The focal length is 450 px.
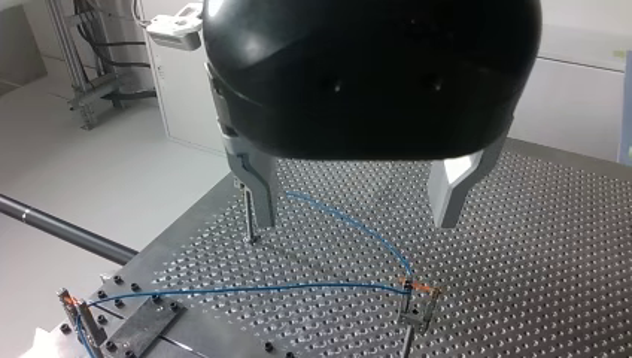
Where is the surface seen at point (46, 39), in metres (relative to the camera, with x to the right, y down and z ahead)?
(-1.531, -0.838, 2.550)

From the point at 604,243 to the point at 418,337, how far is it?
37.7 cm

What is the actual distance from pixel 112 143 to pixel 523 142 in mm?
1895

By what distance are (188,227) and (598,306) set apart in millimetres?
612

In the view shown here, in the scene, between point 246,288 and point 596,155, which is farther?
point 596,155

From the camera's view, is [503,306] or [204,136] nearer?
[503,306]

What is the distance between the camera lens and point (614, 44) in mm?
1220

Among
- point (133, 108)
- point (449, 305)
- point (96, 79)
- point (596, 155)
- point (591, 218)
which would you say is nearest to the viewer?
point (449, 305)

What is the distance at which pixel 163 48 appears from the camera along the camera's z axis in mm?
1903

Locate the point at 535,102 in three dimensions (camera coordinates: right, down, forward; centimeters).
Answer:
(63.9, -25.7, 134.8)

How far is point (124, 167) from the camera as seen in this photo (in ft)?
6.714

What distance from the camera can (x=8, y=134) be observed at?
224.1 centimetres

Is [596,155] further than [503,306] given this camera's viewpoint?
Yes

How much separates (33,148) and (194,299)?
1970mm

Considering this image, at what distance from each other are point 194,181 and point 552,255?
1573 millimetres

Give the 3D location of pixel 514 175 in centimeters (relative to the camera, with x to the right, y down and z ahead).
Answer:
(37.4, -2.6, 87.2)

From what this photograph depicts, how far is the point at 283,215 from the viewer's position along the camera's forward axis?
29.83 inches

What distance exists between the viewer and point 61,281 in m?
1.553

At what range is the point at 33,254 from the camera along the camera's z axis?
1.639 meters

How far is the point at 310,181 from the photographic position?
0.837m

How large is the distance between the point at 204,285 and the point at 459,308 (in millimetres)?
352

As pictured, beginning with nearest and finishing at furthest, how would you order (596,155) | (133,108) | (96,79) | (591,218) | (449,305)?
(449,305) < (591,218) < (596,155) < (96,79) < (133,108)

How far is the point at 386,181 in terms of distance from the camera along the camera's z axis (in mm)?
844
